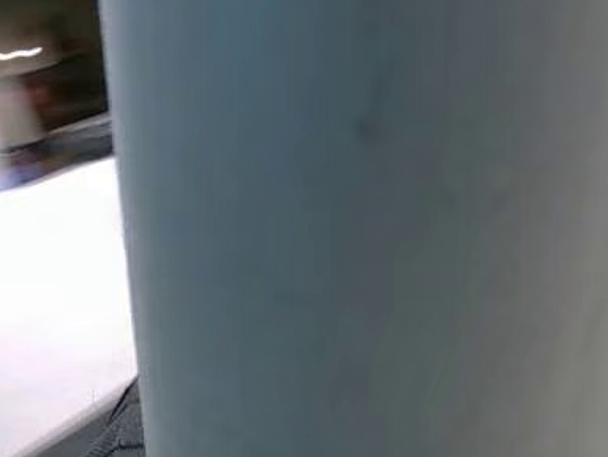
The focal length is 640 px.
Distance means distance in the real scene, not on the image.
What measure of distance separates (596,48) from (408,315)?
2.1 centimetres

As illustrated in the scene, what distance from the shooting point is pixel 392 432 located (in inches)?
1.93

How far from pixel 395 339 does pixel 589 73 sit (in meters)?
0.022

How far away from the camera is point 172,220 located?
49 millimetres

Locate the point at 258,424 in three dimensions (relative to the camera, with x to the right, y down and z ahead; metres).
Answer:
(-0.004, 0.016, 0.051)

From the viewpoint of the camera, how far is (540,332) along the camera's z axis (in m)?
0.048

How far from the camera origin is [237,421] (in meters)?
0.051

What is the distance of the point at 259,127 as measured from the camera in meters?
0.044

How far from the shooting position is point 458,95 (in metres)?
0.042

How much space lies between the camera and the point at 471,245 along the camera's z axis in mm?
45

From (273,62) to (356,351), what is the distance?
21 millimetres

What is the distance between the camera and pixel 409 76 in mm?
42

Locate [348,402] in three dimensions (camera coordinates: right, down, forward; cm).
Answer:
(0.3, 1.3, 4.8)

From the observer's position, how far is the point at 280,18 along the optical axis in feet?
0.136

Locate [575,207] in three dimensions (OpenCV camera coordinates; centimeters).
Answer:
(1.9, -0.1, 4.6)
